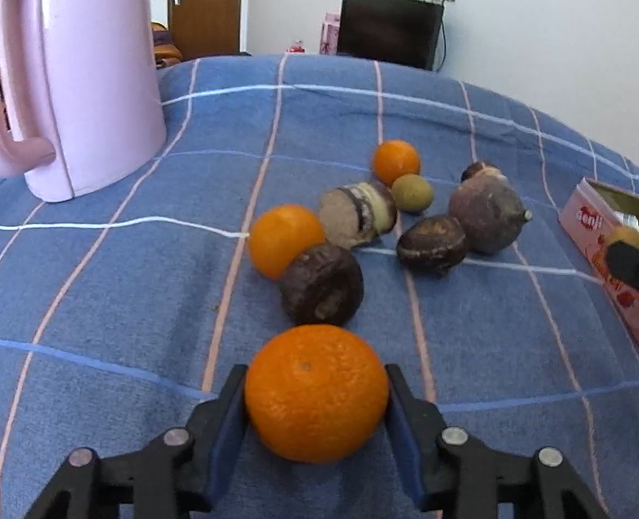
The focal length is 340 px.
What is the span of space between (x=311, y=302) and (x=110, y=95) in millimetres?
204

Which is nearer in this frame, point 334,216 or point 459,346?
point 459,346

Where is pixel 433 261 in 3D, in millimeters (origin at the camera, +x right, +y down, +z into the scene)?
(56, 0, 159)

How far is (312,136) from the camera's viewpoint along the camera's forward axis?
10.56 inches

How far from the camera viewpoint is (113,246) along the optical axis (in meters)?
0.163

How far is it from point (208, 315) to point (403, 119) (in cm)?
24.0

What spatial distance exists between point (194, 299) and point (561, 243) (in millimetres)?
269

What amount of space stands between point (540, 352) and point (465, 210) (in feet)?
0.300

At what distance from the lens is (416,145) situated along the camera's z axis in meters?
0.275

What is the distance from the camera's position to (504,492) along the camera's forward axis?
2.21 inches

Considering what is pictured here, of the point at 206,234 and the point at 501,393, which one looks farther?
the point at 206,234

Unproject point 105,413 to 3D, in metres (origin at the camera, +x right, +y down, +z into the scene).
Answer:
(-0.082, 0.057, 0.098)

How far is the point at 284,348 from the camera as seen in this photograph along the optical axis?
100 mm

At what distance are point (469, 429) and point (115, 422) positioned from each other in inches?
5.50

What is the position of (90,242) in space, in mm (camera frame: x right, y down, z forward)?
(-136, -13, 166)

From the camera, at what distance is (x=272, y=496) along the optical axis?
0.091 m

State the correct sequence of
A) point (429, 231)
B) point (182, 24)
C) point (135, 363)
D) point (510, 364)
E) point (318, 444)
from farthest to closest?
point (182, 24) → point (429, 231) → point (510, 364) → point (135, 363) → point (318, 444)

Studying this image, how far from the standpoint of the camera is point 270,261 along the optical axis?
143 mm

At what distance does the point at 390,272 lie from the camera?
0.174m

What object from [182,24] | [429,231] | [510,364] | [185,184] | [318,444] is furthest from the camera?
[182,24]

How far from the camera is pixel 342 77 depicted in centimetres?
28.0

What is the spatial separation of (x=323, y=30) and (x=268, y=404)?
246.3 cm

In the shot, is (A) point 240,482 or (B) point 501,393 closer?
(A) point 240,482
